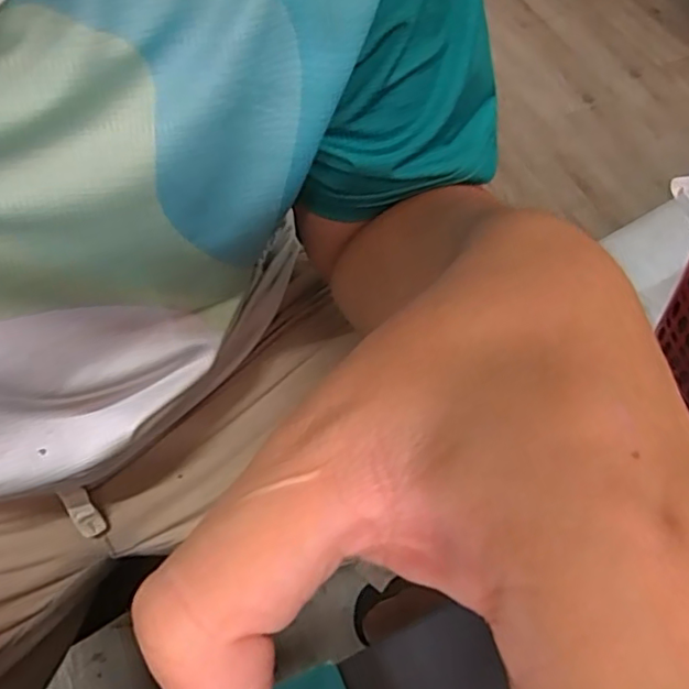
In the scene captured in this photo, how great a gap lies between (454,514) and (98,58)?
0.194 metres

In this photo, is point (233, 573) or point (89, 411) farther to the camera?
point (89, 411)

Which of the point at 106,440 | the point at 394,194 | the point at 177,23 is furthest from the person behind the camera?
the point at 106,440

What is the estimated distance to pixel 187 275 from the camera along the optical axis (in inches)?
12.63

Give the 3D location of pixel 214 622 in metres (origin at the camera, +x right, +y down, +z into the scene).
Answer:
(-0.020, 0.042, 0.102)

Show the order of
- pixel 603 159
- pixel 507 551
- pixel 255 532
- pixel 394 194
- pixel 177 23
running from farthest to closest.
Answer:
1. pixel 603 159
2. pixel 394 194
3. pixel 177 23
4. pixel 255 532
5. pixel 507 551

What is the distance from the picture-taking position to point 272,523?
0.110 meters

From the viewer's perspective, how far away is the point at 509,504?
91 mm

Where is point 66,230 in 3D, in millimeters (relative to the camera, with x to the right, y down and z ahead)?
(-108, -45, 263)

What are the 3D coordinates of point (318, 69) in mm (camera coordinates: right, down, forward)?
(-10, -107, 253)

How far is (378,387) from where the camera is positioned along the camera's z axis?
0.389ft

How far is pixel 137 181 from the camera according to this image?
0.830 ft

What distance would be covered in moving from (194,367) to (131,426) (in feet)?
0.146

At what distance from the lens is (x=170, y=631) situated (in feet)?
0.335

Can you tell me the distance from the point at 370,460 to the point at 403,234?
183 millimetres

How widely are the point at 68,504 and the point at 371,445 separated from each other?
331 millimetres

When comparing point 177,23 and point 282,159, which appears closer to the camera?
point 177,23

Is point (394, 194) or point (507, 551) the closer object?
point (507, 551)

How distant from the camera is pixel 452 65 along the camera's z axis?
28.7 centimetres

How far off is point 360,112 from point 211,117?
0.068 meters

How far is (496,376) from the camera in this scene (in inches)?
4.37

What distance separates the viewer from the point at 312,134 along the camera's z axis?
0.895 feet

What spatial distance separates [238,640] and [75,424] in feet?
0.907
